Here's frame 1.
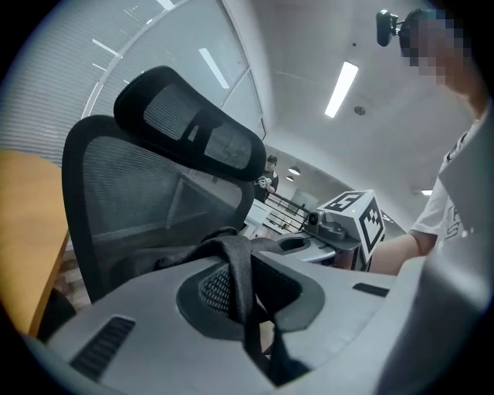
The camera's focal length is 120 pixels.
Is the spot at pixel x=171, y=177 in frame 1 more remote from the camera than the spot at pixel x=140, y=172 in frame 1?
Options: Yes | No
Yes
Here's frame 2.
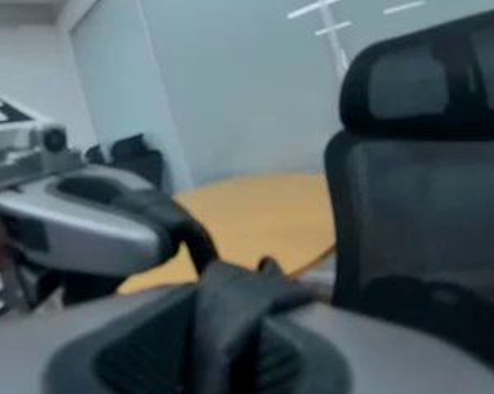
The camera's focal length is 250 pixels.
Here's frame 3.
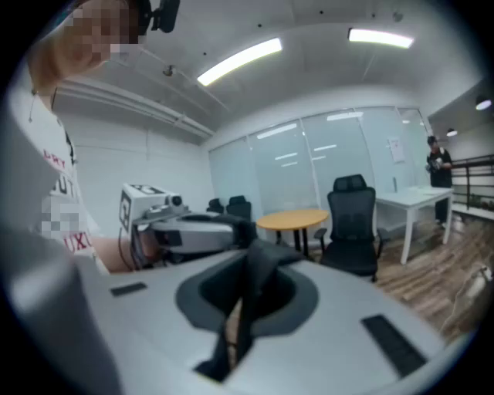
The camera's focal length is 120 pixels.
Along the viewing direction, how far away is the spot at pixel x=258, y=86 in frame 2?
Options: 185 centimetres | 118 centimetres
118 centimetres
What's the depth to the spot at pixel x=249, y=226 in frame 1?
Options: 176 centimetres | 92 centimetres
92 centimetres
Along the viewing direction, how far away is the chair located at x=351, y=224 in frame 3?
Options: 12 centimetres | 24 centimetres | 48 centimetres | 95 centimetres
95 centimetres
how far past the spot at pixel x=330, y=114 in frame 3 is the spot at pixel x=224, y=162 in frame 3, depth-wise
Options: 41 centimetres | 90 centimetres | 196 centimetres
90 centimetres
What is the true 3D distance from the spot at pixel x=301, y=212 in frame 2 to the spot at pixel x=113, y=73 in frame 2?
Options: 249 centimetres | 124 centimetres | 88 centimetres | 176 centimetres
176 centimetres
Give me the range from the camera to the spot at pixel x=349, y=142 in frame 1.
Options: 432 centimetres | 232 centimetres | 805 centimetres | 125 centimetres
232 centimetres
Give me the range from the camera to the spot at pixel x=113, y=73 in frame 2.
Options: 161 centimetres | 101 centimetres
161 centimetres
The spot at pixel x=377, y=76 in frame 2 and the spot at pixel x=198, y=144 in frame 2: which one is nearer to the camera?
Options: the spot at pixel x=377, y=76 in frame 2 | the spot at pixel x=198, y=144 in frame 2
the spot at pixel x=377, y=76 in frame 2
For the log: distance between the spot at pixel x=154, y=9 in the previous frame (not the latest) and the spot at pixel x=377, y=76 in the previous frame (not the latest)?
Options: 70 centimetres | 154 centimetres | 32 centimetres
154 centimetres
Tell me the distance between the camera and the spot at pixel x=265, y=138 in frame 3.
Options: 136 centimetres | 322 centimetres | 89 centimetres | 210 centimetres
210 centimetres
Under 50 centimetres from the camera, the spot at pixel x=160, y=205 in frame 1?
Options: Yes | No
Yes
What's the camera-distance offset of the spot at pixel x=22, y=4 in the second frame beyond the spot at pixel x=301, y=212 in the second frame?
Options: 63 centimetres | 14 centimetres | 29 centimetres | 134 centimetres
63 centimetres
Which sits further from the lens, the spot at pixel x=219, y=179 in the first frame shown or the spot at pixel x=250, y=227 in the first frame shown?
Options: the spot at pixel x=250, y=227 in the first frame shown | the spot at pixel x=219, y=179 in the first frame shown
the spot at pixel x=250, y=227 in the first frame shown
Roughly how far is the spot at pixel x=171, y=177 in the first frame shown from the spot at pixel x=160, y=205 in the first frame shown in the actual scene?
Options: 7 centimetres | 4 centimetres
7 centimetres
